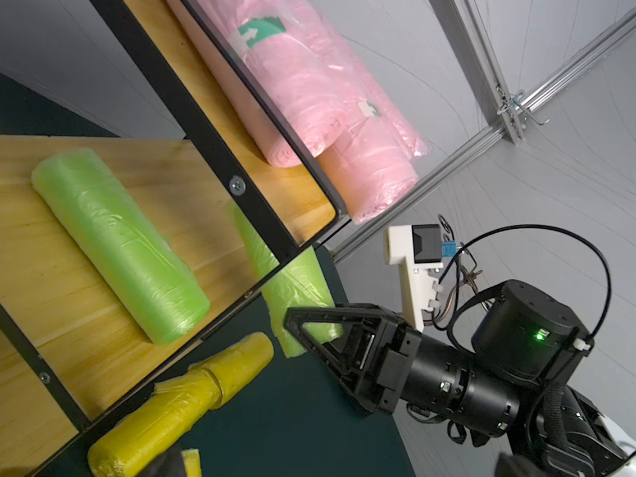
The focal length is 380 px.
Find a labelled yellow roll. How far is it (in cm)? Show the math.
Location: (236, 364)
Endpoints: (226, 349), (247, 384)
Size in pixels = sqrt((247 - 226)^2 + (384 - 349)^2) = 41 px
True size: about 5.4 cm
Distance from the camera = focal length * true size / size in pixels = 380 * 5.4 / 41 = 50.0 cm
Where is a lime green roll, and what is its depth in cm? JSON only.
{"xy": [120, 240], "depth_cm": 26.2}
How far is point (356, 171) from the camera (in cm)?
21.5
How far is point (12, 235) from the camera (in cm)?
24.1
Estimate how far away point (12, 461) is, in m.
0.31
